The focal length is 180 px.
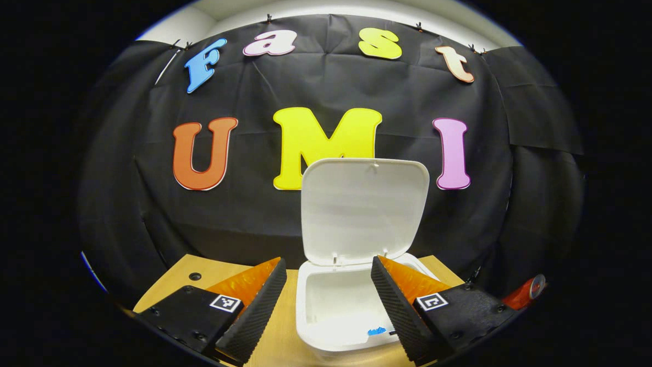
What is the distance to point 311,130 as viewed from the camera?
502 mm

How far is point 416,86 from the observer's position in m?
0.49

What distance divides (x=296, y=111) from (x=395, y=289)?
0.54 m

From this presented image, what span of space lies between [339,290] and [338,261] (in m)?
0.07

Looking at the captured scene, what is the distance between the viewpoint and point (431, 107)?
0.49 metres

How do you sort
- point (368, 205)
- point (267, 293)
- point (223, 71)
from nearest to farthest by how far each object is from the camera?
point (267, 293), point (368, 205), point (223, 71)

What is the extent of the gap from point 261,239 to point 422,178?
1.681 ft

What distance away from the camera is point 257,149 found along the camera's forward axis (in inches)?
19.63

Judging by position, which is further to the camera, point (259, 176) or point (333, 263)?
point (259, 176)

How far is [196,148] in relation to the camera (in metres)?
0.47

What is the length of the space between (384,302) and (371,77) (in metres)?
0.66

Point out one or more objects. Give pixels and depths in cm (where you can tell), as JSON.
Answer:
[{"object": "bin", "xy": [344, 311]}, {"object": "crumpled paper", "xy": [376, 331]}, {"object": "lid", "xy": [365, 209], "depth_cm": 22.1}]

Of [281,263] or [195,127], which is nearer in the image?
[281,263]

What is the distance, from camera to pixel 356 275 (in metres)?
0.24

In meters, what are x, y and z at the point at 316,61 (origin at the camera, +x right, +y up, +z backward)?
(-0.039, 0.493, -0.489)

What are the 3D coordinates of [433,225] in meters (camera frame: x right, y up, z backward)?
(0.383, -0.168, -0.530)

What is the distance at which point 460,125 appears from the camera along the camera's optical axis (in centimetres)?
47.9

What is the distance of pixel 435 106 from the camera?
489 mm
